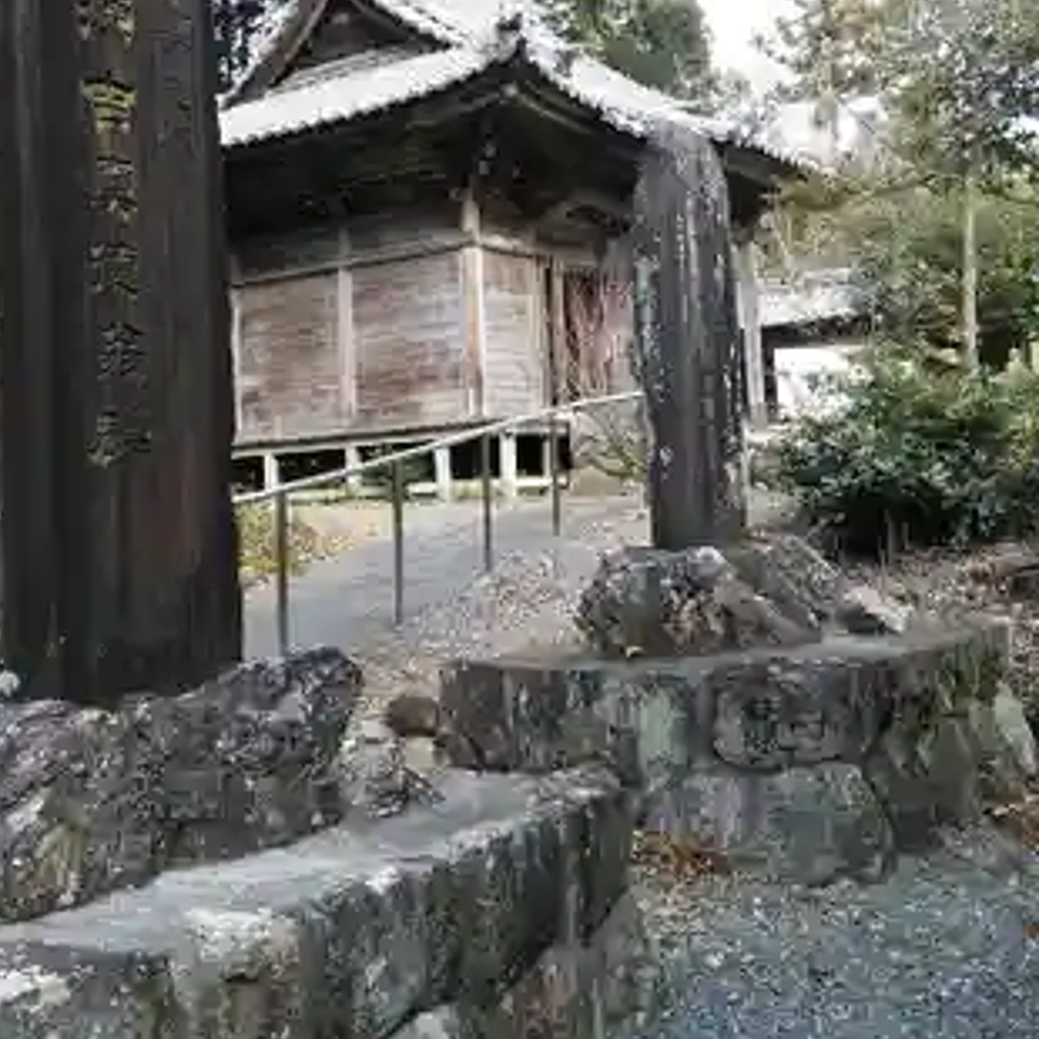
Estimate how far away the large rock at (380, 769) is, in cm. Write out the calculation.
Edges: (376, 721), (376, 818)
Actual size ≈ 22.0 cm
Apparent size = 818 − 721 = 97 px
Focal length ≈ 1480 px
Depth = focal length × actual size ÷ apparent size = 1480 × 22.0 ÷ 97 = 335.7 cm
